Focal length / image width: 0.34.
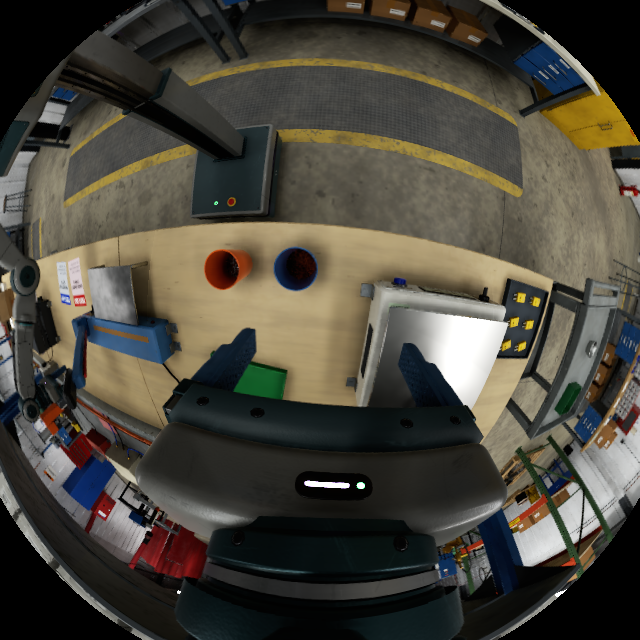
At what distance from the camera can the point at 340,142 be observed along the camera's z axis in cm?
100.9

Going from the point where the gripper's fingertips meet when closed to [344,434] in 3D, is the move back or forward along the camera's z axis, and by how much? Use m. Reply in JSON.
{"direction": "back", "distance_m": 0.101}

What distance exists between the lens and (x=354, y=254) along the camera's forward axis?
1.380 ft

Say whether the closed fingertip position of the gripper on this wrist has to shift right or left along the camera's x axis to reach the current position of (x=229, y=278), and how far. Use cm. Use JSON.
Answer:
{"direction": "left", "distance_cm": 19.4}

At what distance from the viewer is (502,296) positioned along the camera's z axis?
427 millimetres

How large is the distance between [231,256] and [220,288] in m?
0.096

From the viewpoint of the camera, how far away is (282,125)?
38.06 inches

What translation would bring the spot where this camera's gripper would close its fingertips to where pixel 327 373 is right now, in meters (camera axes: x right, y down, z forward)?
(0.011, 0.108, 0.359)

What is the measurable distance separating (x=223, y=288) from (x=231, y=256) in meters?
0.095

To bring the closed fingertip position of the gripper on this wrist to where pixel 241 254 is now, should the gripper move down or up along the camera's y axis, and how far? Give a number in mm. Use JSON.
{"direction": "up", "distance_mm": 144}

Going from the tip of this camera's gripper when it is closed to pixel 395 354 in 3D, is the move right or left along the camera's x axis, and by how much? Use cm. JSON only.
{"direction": "right", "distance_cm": 12.7}

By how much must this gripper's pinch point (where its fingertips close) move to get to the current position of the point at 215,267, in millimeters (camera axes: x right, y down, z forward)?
(-213, -124, 230)

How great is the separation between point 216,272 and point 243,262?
0.068 meters

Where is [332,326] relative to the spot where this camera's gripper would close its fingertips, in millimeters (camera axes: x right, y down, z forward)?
(20, -7, 315)

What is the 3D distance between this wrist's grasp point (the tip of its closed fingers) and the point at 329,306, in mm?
303

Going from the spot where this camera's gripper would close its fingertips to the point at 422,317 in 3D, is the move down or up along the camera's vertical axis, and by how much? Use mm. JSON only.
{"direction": "up", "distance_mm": 25}

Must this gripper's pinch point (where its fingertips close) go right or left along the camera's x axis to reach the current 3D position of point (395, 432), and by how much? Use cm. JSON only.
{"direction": "right", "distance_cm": 1.7}

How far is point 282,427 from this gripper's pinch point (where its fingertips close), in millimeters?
103

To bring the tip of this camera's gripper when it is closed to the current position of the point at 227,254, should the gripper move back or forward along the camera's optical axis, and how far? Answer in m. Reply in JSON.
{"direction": "forward", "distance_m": 0.251}

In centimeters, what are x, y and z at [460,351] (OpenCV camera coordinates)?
(27.3, 6.1, 36.5)
